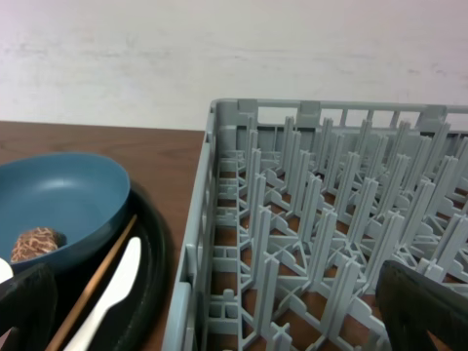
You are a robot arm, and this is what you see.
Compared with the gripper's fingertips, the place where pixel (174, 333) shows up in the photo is lower.
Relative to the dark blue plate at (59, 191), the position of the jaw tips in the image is lower.
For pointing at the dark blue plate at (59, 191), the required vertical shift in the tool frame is down.
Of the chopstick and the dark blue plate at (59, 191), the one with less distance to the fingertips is the chopstick.
